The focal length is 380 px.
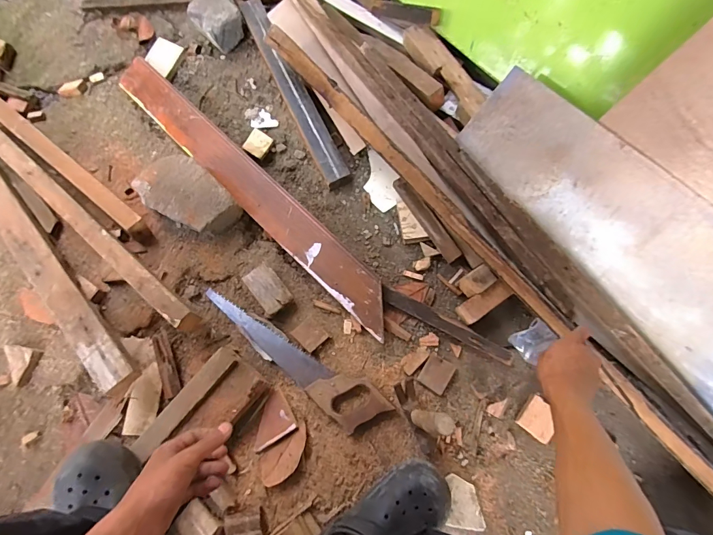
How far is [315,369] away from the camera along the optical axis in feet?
2.337

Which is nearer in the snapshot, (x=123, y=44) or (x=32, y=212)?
(x=32, y=212)

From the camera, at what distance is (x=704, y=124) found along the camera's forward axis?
568mm

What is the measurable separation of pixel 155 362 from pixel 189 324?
4.86 inches

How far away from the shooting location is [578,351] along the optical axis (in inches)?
20.74

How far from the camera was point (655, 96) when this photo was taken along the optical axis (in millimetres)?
592

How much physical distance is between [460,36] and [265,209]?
1.890 ft

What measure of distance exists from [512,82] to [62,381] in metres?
1.026

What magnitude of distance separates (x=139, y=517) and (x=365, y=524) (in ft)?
1.122

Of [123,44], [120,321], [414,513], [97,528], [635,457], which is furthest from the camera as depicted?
[123,44]

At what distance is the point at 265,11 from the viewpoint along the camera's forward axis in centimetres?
93.0

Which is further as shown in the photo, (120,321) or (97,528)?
(120,321)

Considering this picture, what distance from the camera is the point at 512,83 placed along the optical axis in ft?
2.318

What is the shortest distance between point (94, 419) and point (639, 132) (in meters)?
1.096

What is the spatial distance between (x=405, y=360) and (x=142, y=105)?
2.834 ft

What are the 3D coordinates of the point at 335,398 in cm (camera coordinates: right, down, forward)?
(-3.9, 24.0, 68.8)

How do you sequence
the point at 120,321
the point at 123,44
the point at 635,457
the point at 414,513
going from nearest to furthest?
the point at 414,513, the point at 635,457, the point at 120,321, the point at 123,44

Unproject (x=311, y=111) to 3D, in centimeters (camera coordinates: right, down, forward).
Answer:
(-10.3, -35.4, 85.4)

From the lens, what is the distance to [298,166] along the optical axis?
2.850 feet

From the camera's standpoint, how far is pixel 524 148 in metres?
0.715

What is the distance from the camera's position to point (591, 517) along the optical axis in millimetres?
312

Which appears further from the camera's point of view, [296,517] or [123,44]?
[123,44]

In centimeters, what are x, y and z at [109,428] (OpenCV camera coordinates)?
(-46.1, 30.0, 70.1)
